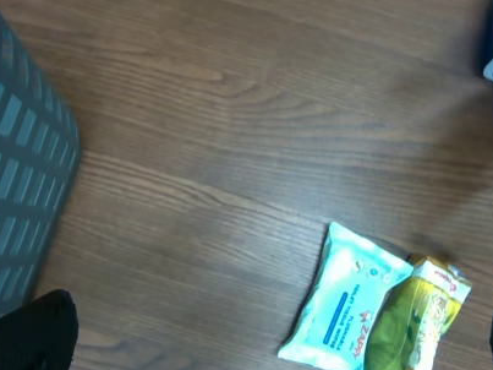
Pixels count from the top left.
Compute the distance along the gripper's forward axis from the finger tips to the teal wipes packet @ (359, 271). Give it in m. 0.224 m
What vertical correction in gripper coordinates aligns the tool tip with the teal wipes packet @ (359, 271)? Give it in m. 0.174 m down
